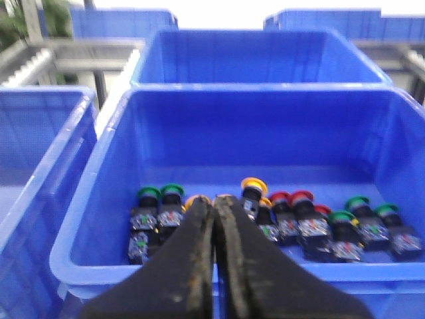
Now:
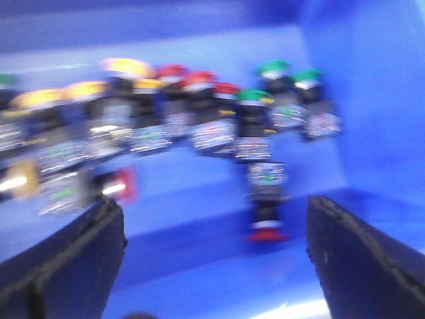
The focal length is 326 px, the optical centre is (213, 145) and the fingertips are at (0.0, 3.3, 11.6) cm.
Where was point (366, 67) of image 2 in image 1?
out of view
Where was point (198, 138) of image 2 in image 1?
[303, 230]
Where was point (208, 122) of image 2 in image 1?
[309, 220]
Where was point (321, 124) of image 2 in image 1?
[405, 242]
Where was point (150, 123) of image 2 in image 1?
[267, 223]
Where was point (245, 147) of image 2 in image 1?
[341, 247]
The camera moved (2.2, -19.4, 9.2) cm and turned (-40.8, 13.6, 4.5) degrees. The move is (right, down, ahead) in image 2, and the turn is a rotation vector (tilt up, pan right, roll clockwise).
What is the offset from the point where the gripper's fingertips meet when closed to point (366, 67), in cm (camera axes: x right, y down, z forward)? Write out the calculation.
Match in image 1: out of view, so can't triangulate
Depth by eye ~ 30.9 cm
Right of the camera ~ 14.3 cm
Down from the camera ~ -7.3 cm
Offset = (right, down, depth) - fingertips = (14.3, -7.3, 30.9) - (0.0, 3.3, 11.6) = (14.3, -10.6, 19.3) cm
Between the fingers? no
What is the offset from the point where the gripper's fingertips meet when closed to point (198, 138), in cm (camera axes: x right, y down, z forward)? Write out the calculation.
Match in image 1: (303, 230)
Lens distortion: small
With the camera's turn undone = (303, 230) rotated by (40.8, -13.6, -4.5) degrees = (221, -20)
Shift in y = -20 - 138 = -158 px
Pixels from centre = -20 - 145 = -165 px
Depth = (focal length * move down - pixels from centre * move ahead) / shift = (326 * (-19.4) - (-165) * 9.2) / (-158) = (-6324.4 - (-1518)) / (-158) = -4806.4 / (-158) = 30.4 cm
Right of the camera = (x - centre x) * depth / focal length = (198 - 213) * 30.4 / 326 = -1.4 cm
Down from the camera = (y - centre y) * depth / focal length = (138 - 145) * 30.4 / 326 = -0.7 cm
Offset = (right, down, depth) - fingertips = (-1.4, -0.7, 30.4) - (0.0, 3.3, 11.6) = (-1.4, -4.0, 18.8) cm
Between the fingers? no
